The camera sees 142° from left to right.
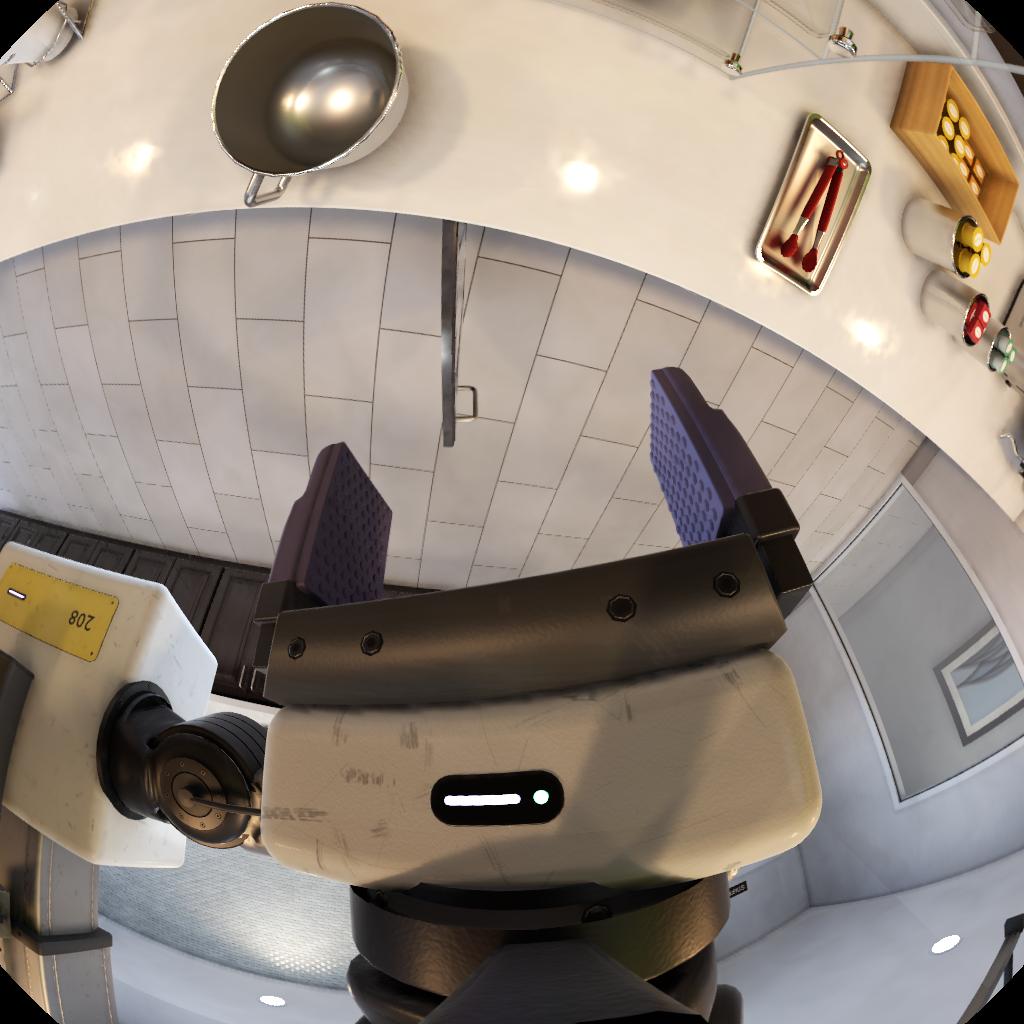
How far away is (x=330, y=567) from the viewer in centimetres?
10.2

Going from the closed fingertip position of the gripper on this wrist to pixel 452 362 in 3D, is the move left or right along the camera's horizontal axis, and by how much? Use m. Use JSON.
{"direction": "left", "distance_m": 0.084}

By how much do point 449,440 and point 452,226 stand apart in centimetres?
34.1

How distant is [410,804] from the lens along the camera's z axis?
4.8cm

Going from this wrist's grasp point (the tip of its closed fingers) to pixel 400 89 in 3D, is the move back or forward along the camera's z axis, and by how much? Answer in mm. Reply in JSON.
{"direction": "forward", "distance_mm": 72}

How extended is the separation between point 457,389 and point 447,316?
0.779ft

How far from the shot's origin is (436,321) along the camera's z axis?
1312 mm

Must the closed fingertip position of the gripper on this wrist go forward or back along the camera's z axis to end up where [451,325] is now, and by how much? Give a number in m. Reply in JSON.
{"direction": "forward", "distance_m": 0.400}

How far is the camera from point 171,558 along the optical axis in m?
1.89

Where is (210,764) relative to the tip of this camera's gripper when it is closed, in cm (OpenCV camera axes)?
(-20.9, 19.7, 6.6)

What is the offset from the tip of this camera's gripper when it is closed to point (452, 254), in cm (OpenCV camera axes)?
(-7.4, -31.2, 32.7)

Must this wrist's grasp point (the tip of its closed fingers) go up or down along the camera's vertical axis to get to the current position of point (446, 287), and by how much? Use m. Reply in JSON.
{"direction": "up", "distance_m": 0.279}

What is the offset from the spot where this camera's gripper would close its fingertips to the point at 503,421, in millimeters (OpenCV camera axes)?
(-32, -345, 1507)

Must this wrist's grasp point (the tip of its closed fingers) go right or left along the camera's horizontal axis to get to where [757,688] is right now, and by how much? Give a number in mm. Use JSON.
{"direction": "right", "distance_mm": 37}

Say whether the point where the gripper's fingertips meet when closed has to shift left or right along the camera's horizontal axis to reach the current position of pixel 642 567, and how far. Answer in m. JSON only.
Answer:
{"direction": "right", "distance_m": 0.024}

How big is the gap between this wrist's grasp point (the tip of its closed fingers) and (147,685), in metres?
0.38

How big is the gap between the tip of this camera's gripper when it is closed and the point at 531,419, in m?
1.55

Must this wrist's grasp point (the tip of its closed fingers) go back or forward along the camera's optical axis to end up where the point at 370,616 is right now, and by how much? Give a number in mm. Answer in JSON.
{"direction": "back", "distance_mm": 58}

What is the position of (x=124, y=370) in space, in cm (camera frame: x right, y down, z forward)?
(-172.6, -63.0, 117.8)
